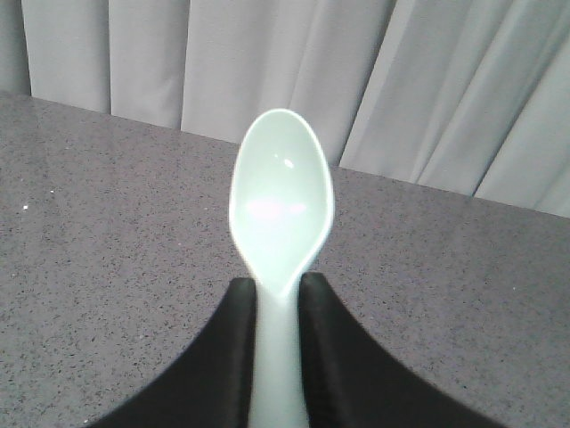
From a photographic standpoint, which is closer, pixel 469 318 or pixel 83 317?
pixel 83 317

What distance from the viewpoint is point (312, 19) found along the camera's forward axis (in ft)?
1.975

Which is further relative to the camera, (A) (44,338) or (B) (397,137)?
(B) (397,137)

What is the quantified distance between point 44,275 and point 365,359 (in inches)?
17.94

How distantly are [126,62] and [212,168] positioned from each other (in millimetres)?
211

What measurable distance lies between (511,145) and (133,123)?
1.954 feet

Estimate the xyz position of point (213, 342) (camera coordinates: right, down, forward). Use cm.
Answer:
(-1.2, 2.8, 8.3)

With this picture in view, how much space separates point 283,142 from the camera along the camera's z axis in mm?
183

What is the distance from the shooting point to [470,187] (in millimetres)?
728

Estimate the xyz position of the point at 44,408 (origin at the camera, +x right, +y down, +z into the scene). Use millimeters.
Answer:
(-184, 170, 353)

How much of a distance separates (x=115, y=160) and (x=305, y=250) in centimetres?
54.9

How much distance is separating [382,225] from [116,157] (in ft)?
1.300

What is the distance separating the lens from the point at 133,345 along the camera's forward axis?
1.344 ft

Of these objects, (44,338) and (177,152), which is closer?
(44,338)

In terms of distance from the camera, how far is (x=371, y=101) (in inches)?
25.63

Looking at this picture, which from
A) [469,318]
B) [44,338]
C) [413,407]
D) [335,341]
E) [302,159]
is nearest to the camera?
[413,407]

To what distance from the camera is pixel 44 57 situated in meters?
0.692

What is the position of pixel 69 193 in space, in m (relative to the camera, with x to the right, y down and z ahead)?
(-0.261, -0.004, 0.563)

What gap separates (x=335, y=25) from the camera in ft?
1.964

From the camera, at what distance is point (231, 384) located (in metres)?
0.070

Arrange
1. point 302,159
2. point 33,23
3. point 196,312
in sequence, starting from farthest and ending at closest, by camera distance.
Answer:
point 33,23 → point 196,312 → point 302,159

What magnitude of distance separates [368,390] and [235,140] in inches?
26.84

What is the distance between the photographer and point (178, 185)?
0.614 m
